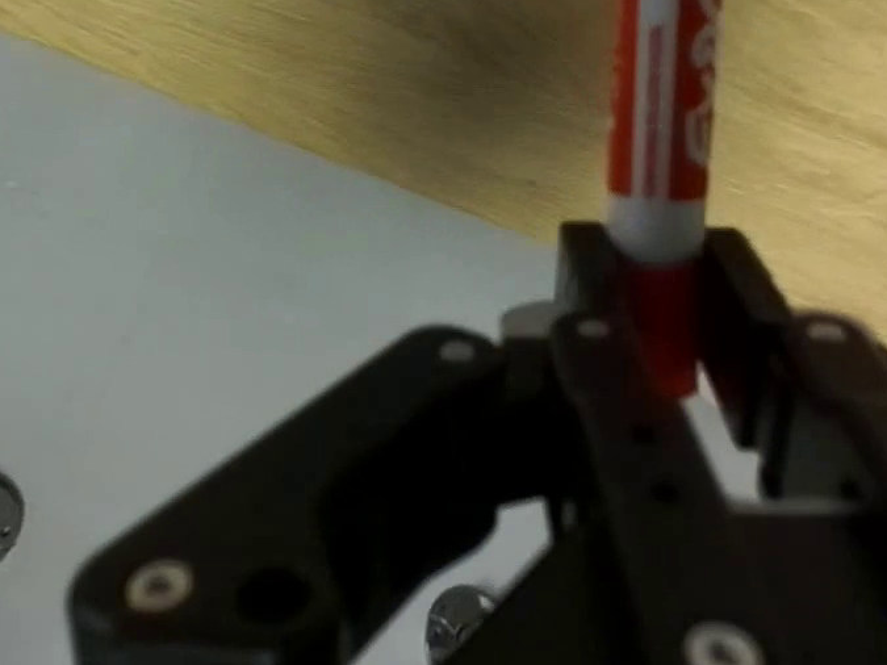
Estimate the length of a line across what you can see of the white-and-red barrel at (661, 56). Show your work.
Physical size: about 1.5 cm
Endpoints: (614, 53), (715, 61)
Size in the image = sqrt((715 - 614)^2 + (61 - 53)^2) = 101 px
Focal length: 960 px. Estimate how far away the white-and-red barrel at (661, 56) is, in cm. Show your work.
Distance from the camera = focal length * physical size / size in the image = 960 * 1.5 / 101 = 14.3 cm
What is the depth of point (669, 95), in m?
0.148
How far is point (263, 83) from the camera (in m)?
0.442
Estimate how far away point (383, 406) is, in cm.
10.9
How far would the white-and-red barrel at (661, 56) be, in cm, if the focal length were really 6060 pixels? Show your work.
Distance from the camera = focal length * physical size / size in the image = 6060 * 1.5 / 101 = 90.0 cm
